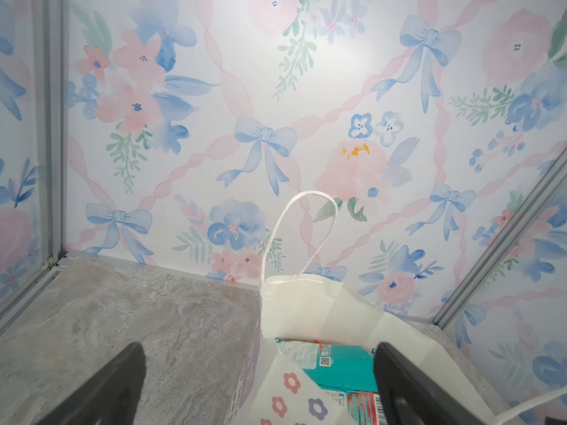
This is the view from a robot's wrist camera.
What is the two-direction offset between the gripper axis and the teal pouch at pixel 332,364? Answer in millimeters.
right by 76 and down by 161
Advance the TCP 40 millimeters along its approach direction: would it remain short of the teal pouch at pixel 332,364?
yes
